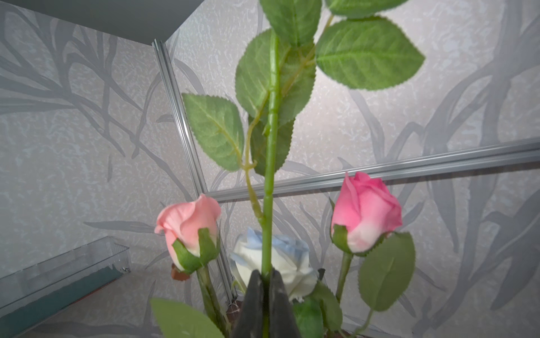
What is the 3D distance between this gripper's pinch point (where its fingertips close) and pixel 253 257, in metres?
0.06

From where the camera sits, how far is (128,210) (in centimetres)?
54.9

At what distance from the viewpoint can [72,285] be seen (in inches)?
15.65

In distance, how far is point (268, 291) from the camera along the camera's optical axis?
0.09 meters

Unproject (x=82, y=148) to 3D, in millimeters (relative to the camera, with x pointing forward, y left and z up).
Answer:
(490, 465, 54)

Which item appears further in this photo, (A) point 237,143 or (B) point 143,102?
(B) point 143,102

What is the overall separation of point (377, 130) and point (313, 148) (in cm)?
14.6

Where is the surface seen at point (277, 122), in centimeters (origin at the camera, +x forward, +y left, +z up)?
(9.5, -0.7, 2.2)

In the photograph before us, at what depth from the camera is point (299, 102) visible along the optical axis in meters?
0.10

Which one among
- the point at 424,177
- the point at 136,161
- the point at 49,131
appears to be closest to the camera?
the point at 424,177

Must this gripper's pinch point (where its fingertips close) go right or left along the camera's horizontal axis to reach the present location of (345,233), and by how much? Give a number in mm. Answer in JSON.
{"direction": "right", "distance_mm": 64}

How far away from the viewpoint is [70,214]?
0.45 m

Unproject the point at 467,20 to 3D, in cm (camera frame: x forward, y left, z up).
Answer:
(31.5, -33.9, 23.2)

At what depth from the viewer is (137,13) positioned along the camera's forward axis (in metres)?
0.54

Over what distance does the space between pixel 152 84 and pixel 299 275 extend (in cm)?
74.9

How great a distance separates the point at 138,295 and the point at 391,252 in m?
0.66

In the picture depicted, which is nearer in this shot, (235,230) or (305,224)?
(305,224)

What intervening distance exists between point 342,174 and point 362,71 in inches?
15.26

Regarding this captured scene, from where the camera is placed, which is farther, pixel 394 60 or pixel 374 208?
pixel 374 208

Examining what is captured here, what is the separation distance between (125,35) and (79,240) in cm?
57.6

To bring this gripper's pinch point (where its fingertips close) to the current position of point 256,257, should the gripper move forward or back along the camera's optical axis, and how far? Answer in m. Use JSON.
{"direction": "forward", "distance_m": 0.058}

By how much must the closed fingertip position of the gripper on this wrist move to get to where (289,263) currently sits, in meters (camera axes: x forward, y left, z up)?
(0.054, -0.022, -0.018)

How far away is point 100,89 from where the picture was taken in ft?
1.77

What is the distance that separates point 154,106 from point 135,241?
1.350ft

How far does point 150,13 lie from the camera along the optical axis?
0.55 m

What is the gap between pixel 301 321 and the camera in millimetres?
149

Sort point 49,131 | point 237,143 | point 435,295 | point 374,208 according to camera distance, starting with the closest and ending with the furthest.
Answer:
point 237,143, point 374,208, point 435,295, point 49,131
